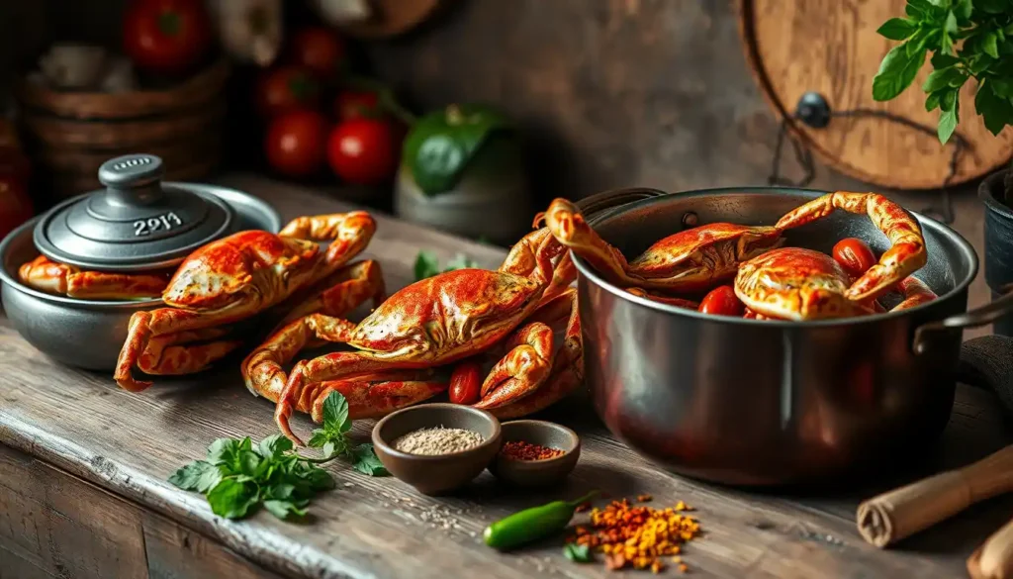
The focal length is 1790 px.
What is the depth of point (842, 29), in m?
1.731
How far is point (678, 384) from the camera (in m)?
1.177
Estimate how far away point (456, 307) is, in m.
1.311
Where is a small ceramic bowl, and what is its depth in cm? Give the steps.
Location: (440, 463)
Edges: (375, 448), (500, 443)
Size in the image = √((500 - 375)² + (448 - 443)²) = 125 px
True size ≈ 8.4 cm
Distance = focal length × true size / size in the image = 1790 × 8.4 / 125 = 120.3 cm
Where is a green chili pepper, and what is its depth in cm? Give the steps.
Location: (532, 524)
Edges: (486, 541), (597, 493)
Size in the image = √((597 - 486)² + (541 - 493)²) = 121 px
True size ≈ 8.0 cm
Distance = focal length × true size / size in the image = 1790 × 8.0 / 121 = 118.3 cm
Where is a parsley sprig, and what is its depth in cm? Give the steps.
Location: (275, 469)
Edges: (169, 482), (372, 445)
Size in the image = √((372 - 169)² + (482 - 445)²) = 206 px
True size ≈ 14.3 cm
Distance = focal length × true size / size in the image = 1790 × 14.3 / 206 = 124.3 cm
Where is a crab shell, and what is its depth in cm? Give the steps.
Location: (446, 318)
Edges: (348, 343), (543, 289)
Size in the image = √((543 - 348)² + (343 - 289)²) = 202 px
True size ≈ 14.8 cm
Distance = focal length × true size / size in the image = 1790 × 14.8 / 202 = 131.1 cm
